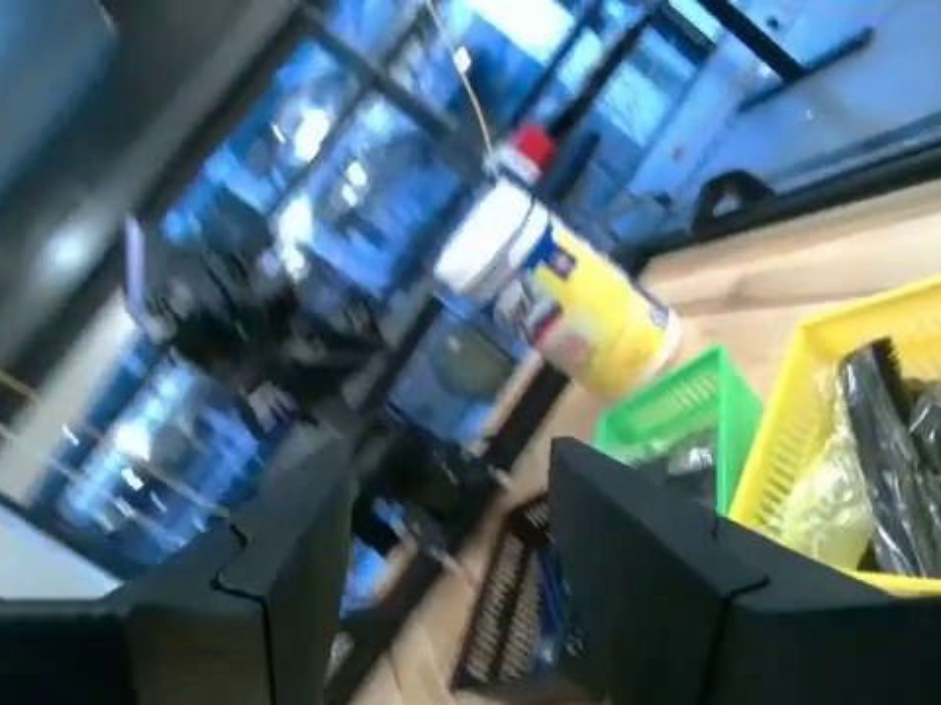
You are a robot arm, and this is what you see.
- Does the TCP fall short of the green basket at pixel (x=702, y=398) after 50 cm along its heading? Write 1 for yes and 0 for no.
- 0
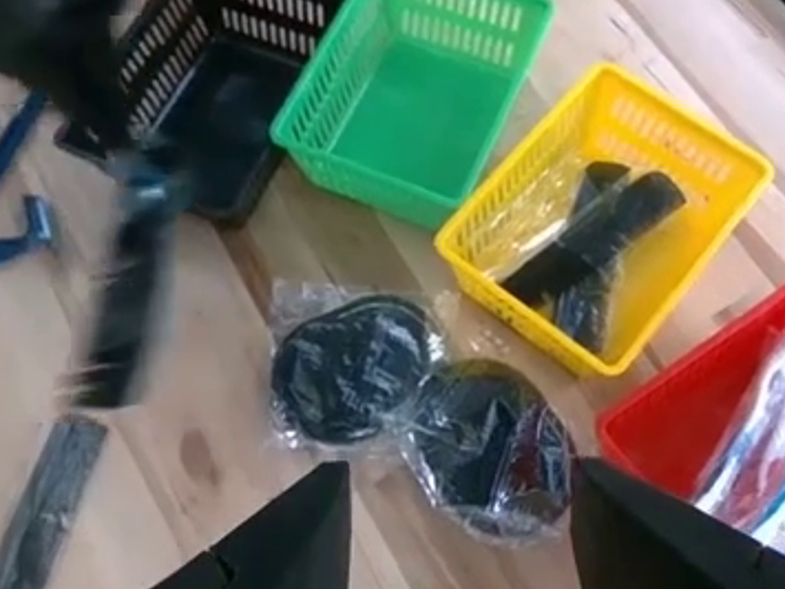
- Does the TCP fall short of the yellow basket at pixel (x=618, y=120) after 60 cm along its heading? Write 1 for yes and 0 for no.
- 0
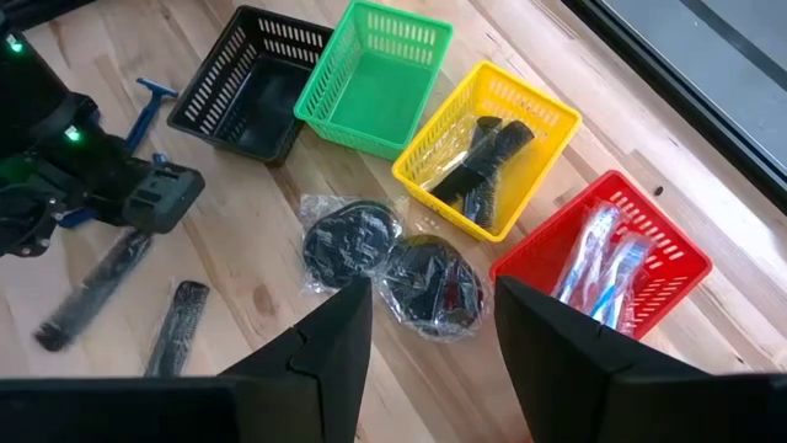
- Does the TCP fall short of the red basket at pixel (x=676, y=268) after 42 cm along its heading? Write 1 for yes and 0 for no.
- 0
